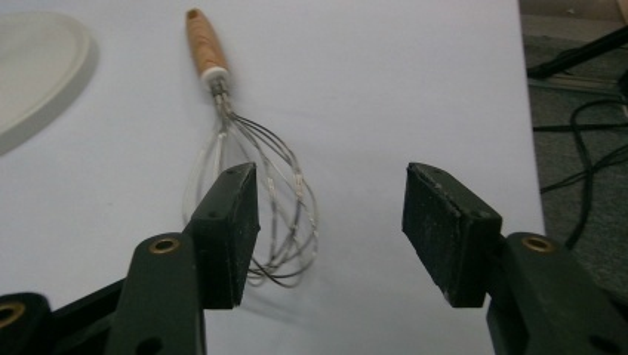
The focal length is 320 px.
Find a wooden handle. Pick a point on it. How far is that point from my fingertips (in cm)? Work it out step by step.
Where the fingertips would meet: at (338, 196), depth ≈ 11.2 cm
Wooden handle: at (206, 49), depth ≈ 23.0 cm
Ahead = object depth - fingertip depth = 23.0 - 11.2 = 11.8 cm
Right of the fingertips ≈ -8.5 cm
Down from the fingertips ≈ -9.8 cm
Total distance = √(ahead² + right² + down²) = √(11.8² + (-8.5)² + (-9.8)²) = 17.5 cm
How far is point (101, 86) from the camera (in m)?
0.254
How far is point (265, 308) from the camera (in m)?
0.144
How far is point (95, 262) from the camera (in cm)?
16.4
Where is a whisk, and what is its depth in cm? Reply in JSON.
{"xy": [291, 227], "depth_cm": 16.5}
